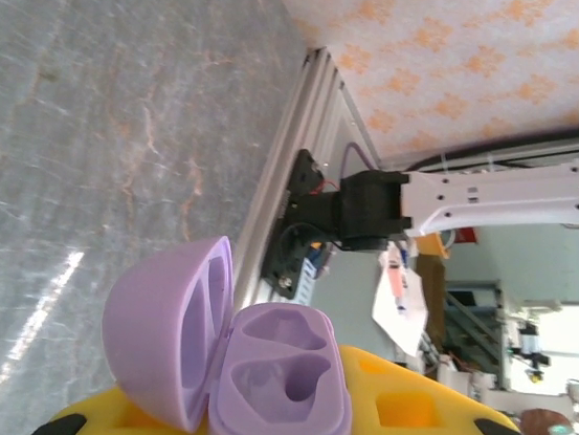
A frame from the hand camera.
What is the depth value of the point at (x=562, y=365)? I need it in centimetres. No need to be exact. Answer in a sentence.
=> Relative to the camera, the point at (x=562, y=365) sits at a depth of 334cm.
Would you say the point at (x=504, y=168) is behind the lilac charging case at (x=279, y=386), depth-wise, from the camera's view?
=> yep
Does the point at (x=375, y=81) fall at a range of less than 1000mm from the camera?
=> yep
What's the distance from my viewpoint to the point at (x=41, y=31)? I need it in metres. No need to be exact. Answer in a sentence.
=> The z-distance from the camera to the point at (x=41, y=31) is 0.27m.
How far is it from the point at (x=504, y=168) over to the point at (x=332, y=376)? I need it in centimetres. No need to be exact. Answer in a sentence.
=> The direct distance between the point at (x=504, y=168) and the point at (x=332, y=376) works out to 80cm.
